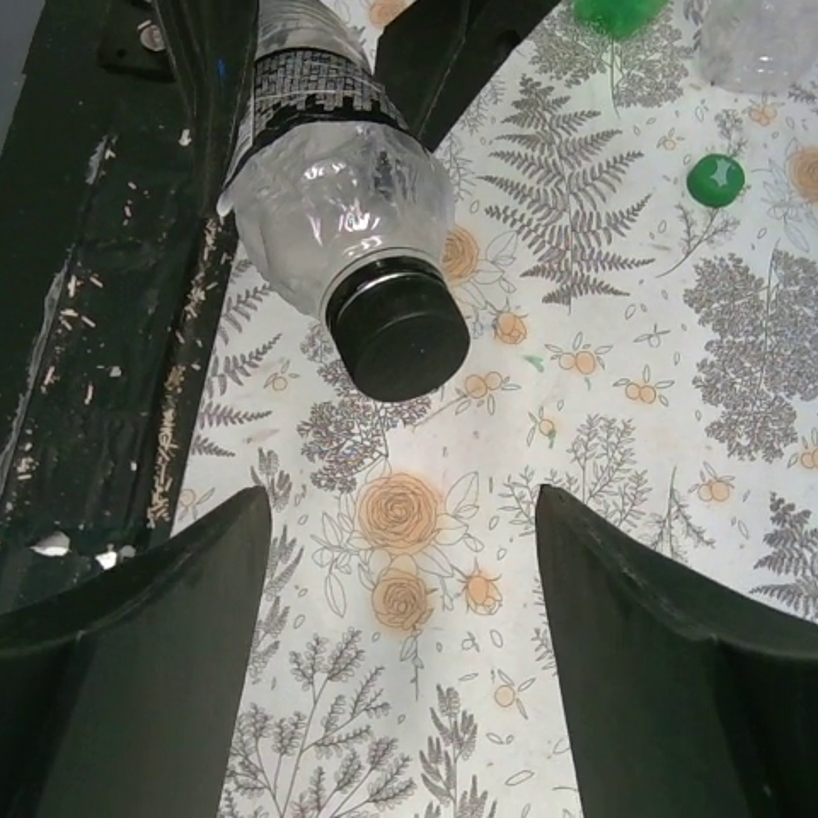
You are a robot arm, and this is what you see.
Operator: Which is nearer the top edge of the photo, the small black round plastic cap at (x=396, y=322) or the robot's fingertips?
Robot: The small black round plastic cap at (x=396, y=322) is closer to the top edge than the robot's fingertips.
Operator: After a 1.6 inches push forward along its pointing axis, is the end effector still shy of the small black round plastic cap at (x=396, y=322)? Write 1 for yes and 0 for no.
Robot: 0
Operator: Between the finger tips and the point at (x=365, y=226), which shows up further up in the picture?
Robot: In the picture, the point at (x=365, y=226) appears further up.
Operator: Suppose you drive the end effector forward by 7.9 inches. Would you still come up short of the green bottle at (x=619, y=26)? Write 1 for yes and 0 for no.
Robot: 1
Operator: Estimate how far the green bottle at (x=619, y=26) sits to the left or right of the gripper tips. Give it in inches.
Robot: With respect to the gripper tips, the lateral displacement of the green bottle at (x=619, y=26) is 5.2 inches to the right.
